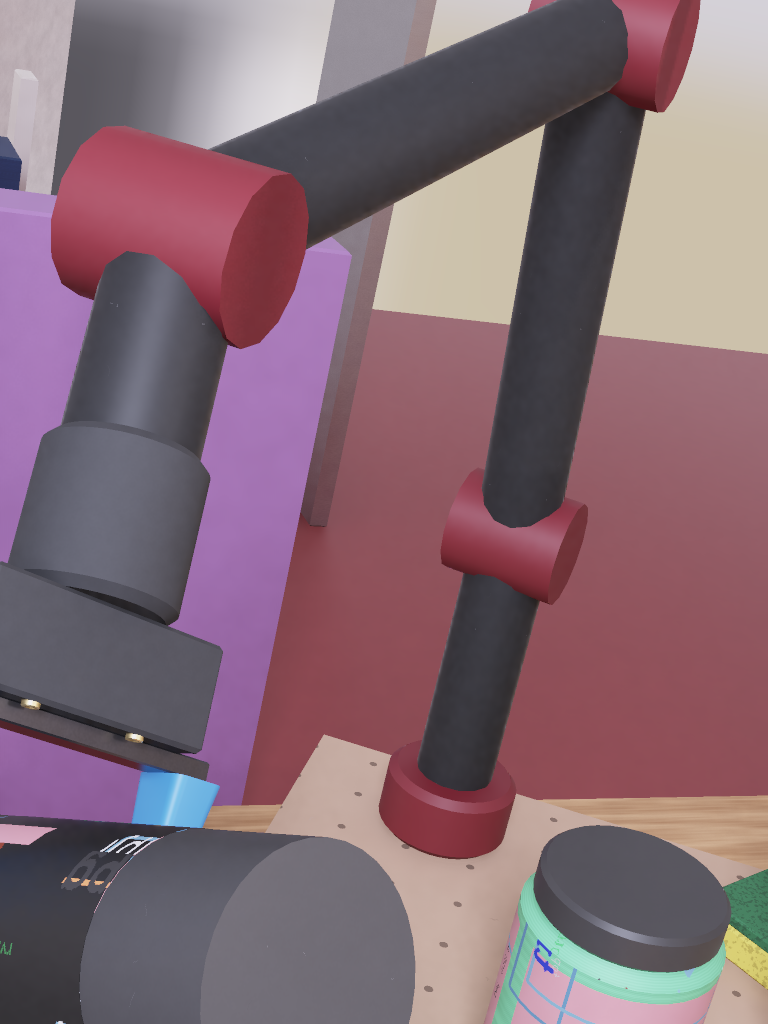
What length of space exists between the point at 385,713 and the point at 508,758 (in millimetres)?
232

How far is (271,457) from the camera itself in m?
1.978

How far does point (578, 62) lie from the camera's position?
0.579 meters

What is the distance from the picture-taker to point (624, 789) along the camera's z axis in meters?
2.658

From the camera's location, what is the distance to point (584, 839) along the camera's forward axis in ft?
1.940

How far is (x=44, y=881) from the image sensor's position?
1.132 ft

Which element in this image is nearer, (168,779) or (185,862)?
(185,862)

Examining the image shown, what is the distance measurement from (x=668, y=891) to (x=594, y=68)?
0.312 m

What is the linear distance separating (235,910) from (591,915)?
273mm

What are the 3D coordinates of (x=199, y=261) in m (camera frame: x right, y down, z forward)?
(-0.052, -0.070, 0.430)

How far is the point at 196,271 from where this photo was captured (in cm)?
43.1

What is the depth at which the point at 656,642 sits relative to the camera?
326.2 cm

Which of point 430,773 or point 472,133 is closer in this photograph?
point 472,133

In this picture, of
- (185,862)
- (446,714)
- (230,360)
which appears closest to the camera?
(185,862)

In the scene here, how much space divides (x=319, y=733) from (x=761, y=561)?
1.644 m

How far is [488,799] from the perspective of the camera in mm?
796

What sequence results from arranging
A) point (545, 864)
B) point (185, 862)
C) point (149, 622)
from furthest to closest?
point (545, 864) → point (149, 622) → point (185, 862)

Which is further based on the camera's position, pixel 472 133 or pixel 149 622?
pixel 472 133

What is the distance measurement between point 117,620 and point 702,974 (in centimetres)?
27.3

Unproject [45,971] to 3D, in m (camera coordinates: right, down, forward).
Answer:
(-0.073, 0.099, 0.331)

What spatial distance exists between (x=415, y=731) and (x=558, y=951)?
2.153 m

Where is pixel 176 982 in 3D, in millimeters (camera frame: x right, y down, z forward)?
(-40, 92, 300)

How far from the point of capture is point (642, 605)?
3433mm
